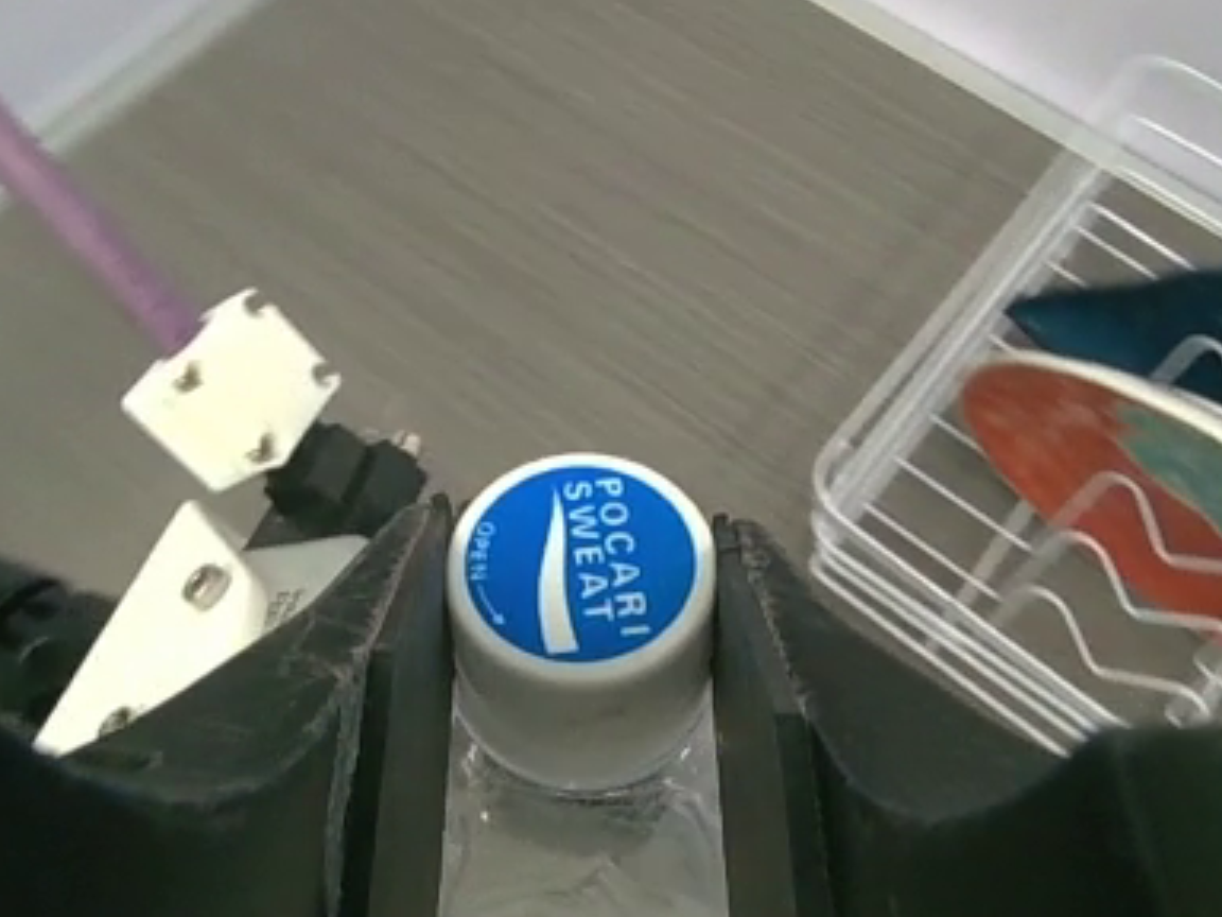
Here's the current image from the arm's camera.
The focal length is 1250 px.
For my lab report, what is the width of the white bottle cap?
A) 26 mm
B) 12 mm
A)

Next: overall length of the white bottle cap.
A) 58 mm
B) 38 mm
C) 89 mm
B)

